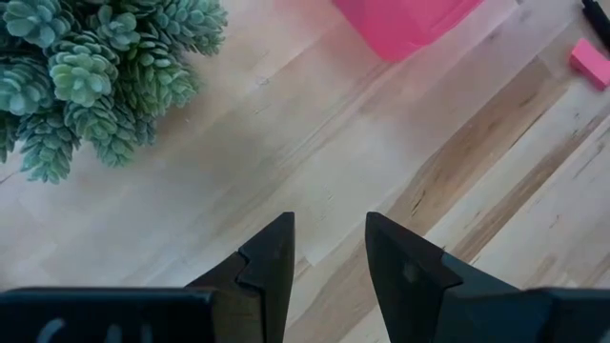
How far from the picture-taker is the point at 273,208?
0.785 ft

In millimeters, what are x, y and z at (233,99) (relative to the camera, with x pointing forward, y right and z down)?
(240, -58, -58)

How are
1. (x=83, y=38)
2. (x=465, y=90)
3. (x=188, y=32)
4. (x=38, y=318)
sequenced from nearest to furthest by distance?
(x=38, y=318)
(x=83, y=38)
(x=188, y=32)
(x=465, y=90)

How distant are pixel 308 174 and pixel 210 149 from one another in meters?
0.078

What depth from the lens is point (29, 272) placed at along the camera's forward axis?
212mm

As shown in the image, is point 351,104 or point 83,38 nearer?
point 83,38

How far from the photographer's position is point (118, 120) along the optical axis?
0.485 feet

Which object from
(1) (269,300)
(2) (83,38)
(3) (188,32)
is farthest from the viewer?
(3) (188,32)

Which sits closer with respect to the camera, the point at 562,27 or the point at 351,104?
the point at 351,104

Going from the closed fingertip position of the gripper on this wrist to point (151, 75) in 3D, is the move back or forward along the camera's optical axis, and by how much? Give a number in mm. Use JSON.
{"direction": "forward", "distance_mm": 27}

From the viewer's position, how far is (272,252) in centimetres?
7.5

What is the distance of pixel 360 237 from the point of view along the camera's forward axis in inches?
9.75

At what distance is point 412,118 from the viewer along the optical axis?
0.261m

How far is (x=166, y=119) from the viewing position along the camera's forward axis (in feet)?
0.760

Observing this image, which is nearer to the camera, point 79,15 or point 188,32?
point 79,15

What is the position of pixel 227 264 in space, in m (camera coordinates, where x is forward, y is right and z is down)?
(0.069, -0.018, 0.020)

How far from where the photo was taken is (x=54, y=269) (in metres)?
0.214

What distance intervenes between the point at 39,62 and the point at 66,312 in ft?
0.423

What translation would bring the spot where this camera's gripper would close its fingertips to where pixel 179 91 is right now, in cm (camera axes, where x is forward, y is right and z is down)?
(3.2, -6.9, -5.7)

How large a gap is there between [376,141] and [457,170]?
0.249ft

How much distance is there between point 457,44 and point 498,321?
0.285m

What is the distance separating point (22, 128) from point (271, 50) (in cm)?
16.8

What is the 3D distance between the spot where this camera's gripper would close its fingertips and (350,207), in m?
0.141

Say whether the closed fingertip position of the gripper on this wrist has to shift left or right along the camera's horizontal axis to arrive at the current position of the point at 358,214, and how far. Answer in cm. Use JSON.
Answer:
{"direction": "right", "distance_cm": 3.1}

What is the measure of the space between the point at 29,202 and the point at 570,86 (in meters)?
0.458

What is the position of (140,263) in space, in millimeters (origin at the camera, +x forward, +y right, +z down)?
(223, -121, 65)

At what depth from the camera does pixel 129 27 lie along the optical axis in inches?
4.94
